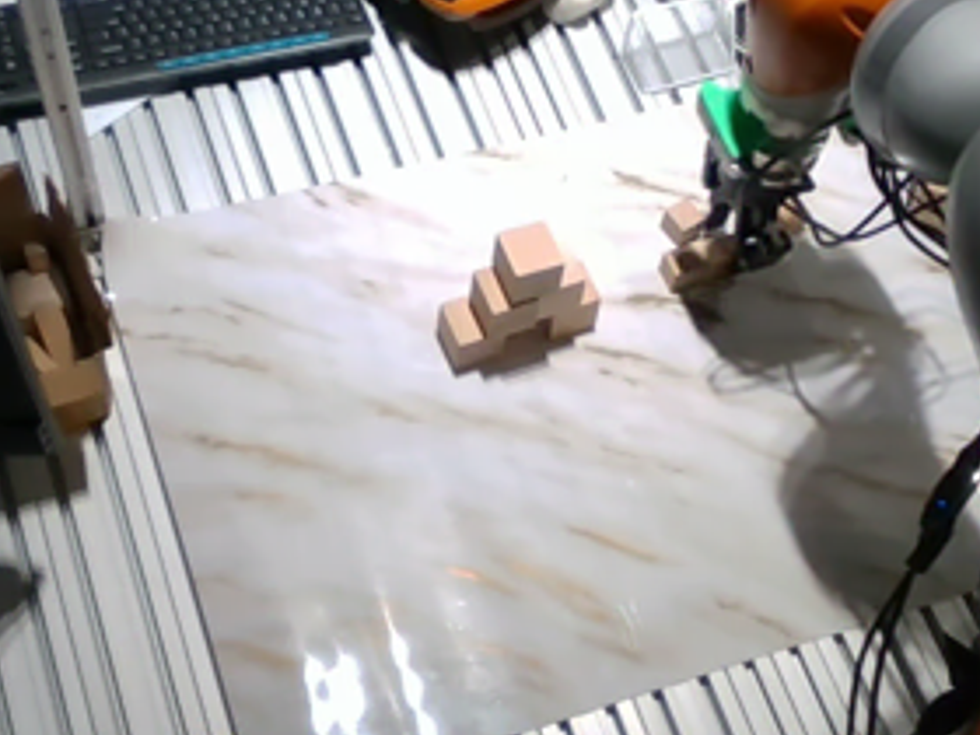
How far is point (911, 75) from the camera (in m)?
1.063
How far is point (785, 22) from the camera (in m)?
1.224
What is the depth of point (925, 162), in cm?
108.4
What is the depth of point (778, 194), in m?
1.460
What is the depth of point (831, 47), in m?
1.225
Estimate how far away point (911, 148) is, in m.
1.083
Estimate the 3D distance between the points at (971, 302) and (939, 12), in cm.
24.0
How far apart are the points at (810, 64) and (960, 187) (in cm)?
34.9
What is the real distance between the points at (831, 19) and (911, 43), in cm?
14.8
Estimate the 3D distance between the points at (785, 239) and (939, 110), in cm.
44.2
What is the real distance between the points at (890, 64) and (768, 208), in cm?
40.2
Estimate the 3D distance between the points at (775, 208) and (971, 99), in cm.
44.6
